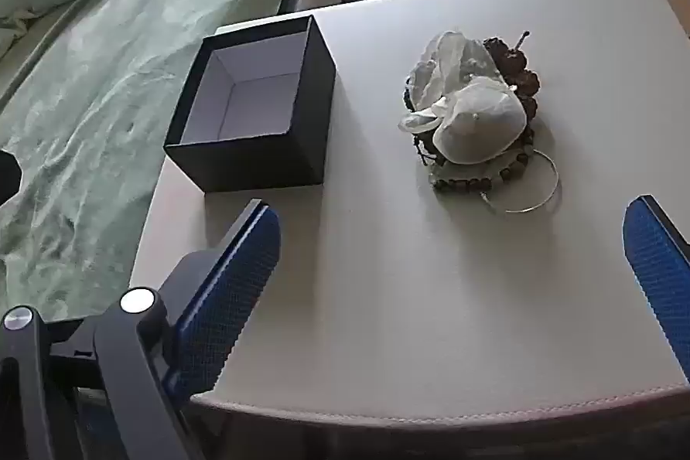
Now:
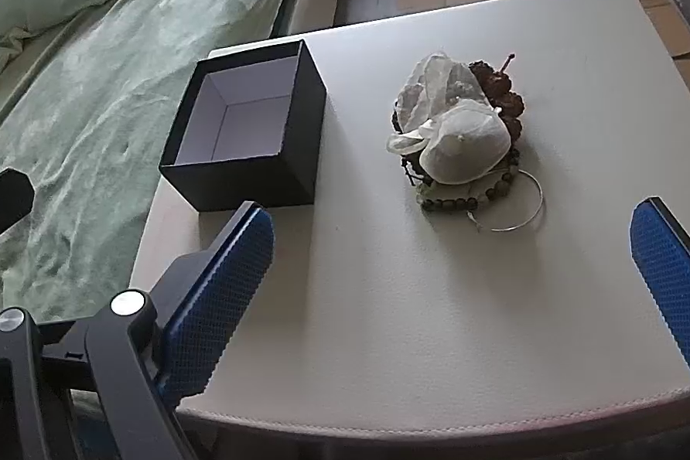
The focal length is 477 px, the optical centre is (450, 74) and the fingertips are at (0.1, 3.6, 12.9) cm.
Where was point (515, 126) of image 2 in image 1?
[530, 104]
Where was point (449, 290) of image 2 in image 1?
[462, 274]
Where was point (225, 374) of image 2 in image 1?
[234, 366]
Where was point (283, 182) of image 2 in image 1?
[291, 162]
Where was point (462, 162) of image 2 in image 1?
[476, 141]
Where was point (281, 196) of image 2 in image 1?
[290, 177]
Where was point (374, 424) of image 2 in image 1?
[385, 412]
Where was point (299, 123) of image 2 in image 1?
[308, 101]
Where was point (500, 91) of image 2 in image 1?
[515, 69]
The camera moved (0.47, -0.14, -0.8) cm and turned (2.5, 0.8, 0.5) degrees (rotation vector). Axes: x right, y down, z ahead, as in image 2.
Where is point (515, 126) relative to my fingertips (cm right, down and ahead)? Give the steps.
Match in image 1: (530, 104)
Lens distortion: small
Without the rotation = (530, 104) rotated by (-2.5, -0.8, -0.5) degrees = (524, 124)
Shift in x = 524 - 515 = 9 px, too small to triangulate
Depth by eye ≈ 31.9 cm
Right of the camera = (x - centre x) × depth / focal length = (515 - 450) × 31.9 / 477 = 4.3 cm
Down from the camera = (y - centre y) × depth / focal length = (126 - 74) × 31.9 / 477 = 3.5 cm
From the fingertips = (right, down, depth) - fingertips = (4.3, 3.5, 31.9) - (0.1, 3.6, 12.9) = (4.2, -0.1, 19.0) cm
If I closed now, would that point be between the fingertips? no
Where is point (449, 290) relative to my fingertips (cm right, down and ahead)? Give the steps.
Match in image 1: (462, 274)
Lens distortion: too large to triangulate
Depth by eye ≈ 26.1 cm
Right of the camera ≈ 0.0 cm
Down from the camera ≈ 12.8 cm
From the fingertips = (right, down, depth) - fingertips = (0.0, 12.8, 26.1) - (0.1, 3.6, 12.9) = (-0.1, 9.2, 13.2) cm
If I closed now, would that point be between the fingertips? no
